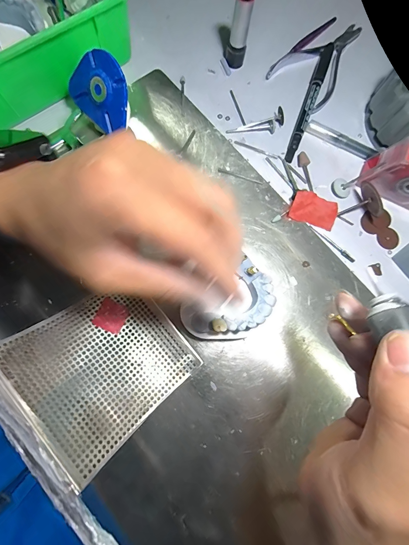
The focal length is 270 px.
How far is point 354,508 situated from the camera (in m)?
0.104

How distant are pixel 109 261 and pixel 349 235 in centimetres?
21.8

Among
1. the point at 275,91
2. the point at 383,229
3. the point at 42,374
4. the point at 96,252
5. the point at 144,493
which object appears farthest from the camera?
the point at 275,91

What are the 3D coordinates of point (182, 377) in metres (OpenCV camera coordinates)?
(-0.017, 0.081, 0.212)

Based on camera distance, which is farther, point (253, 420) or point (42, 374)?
point (253, 420)

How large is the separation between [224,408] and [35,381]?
0.135 m

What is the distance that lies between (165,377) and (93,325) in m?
0.067

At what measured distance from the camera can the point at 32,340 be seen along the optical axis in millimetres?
182

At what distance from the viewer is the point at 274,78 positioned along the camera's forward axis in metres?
0.283

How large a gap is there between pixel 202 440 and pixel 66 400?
0.343ft

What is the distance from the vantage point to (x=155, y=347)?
21.4 centimetres

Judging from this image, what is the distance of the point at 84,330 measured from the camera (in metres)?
0.202

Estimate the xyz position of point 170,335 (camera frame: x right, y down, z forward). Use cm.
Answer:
(-2.7, 5.1, 21.9)

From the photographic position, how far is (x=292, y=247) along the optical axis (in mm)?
247

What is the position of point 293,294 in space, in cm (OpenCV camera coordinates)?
(7.7, 1.9, 23.7)

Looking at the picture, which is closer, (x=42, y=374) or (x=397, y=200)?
(x=42, y=374)

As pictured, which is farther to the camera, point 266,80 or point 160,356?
point 266,80

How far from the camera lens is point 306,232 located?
25.1 cm

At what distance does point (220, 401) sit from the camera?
0.710 feet

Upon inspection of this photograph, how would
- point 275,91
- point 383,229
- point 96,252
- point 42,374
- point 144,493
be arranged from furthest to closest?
point 275,91 → point 383,229 → point 144,493 → point 42,374 → point 96,252

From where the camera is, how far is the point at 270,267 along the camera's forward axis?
239 millimetres

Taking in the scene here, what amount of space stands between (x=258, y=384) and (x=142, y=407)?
91mm

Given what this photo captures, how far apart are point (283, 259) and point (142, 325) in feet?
0.435
